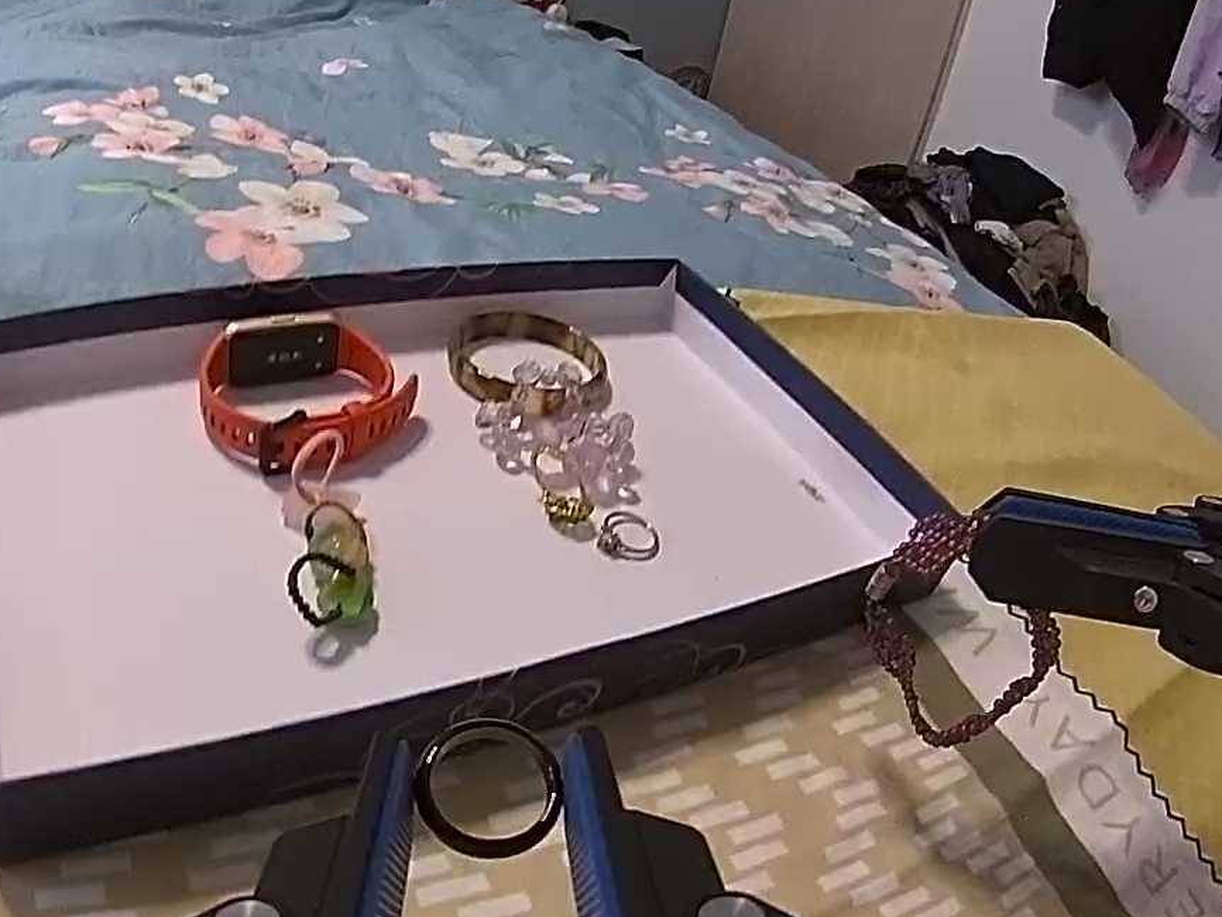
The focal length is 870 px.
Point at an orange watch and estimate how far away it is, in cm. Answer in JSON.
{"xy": [299, 347], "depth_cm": 29.8}
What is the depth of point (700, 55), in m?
2.43
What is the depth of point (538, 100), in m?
1.01
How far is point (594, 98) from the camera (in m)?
1.06
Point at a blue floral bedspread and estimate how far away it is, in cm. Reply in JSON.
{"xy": [48, 117], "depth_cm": 62.0}
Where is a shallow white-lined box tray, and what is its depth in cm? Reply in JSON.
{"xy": [126, 672], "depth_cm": 20.6}
